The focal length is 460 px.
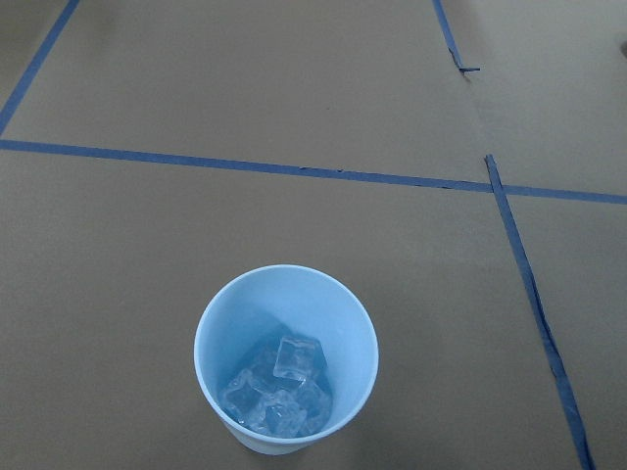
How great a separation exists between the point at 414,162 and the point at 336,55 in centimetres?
15.9

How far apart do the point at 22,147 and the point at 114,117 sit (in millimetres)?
72

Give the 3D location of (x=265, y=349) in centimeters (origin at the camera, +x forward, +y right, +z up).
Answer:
(25.3, -2.7, -6.2)

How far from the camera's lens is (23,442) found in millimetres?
232

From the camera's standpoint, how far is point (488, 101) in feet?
1.501

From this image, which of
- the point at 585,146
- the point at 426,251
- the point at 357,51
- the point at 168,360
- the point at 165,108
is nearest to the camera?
the point at 168,360

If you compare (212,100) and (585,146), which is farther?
(585,146)

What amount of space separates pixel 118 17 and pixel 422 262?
388 mm

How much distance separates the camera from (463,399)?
274 mm

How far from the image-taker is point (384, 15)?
1.740ft

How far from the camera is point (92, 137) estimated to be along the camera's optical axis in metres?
0.358

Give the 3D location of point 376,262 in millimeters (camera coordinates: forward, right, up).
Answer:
(324, 45, -18)

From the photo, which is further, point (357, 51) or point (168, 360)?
point (357, 51)

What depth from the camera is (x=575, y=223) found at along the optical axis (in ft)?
1.224

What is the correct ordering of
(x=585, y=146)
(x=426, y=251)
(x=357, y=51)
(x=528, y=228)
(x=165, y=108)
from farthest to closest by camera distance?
1. (x=357, y=51)
2. (x=585, y=146)
3. (x=165, y=108)
4. (x=528, y=228)
5. (x=426, y=251)

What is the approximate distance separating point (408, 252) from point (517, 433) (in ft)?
0.440

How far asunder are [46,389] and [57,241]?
99mm

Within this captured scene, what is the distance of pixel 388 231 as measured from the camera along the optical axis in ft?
1.124

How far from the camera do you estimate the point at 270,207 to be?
1.120 feet

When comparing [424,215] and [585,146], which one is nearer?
[424,215]

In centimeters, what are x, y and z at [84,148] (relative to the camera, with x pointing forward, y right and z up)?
(35.0, -17.7, 6.9)

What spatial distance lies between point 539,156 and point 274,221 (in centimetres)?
25.7

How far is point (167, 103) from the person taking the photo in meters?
0.393
